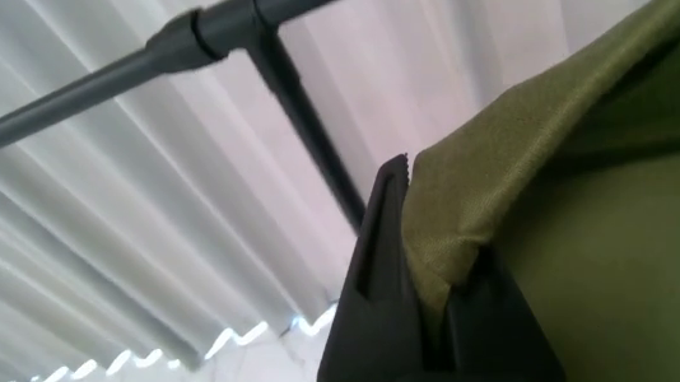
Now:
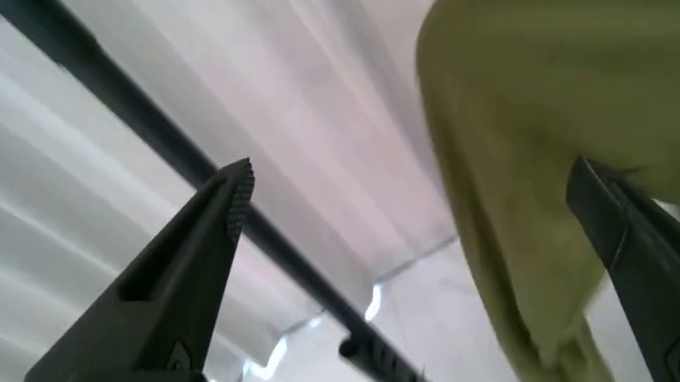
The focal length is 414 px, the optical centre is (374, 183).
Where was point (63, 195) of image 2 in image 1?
[190, 135]
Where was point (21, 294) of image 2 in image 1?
[140, 207]
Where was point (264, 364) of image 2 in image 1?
[313, 324]
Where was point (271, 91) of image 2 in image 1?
[385, 86]
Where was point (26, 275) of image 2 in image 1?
[147, 193]
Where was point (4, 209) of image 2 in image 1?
[146, 137]
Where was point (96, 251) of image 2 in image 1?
[203, 188]
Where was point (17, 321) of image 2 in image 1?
[132, 228]
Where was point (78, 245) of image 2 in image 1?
[192, 179]
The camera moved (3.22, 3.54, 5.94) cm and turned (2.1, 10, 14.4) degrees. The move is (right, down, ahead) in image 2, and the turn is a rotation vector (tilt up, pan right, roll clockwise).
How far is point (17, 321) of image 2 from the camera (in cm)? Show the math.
Match in image 1: (132, 228)
Lens distortion: small
Corrected for the turn = (132, 228) rotated by (-2.1, -10, -14.4) degrees = (46, 327)
Disparity in x = 46 − 17 = 29 px
Pixels from centre = 46 − 374 = -328 px
Depth = (focal length × move right − pixels from centre × move ahead) / disparity = (414 × 3.22 − (-328) × 5.94) / 29 = (1333.08 − (-1948.32)) / 29 = 3281.4 / 29 = 113.2 cm
